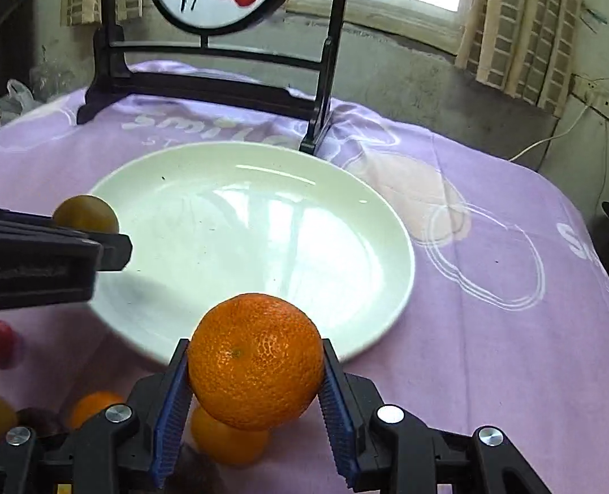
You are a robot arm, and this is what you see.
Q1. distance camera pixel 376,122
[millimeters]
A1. 508 millimeters

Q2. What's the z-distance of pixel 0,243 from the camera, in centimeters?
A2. 5.7 centimeters

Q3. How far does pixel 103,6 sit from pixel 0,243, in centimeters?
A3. 52.3 centimeters

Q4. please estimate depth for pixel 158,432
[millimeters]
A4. 64 millimeters

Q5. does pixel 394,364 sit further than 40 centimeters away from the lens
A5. No

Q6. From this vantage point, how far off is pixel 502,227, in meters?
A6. 0.355 meters

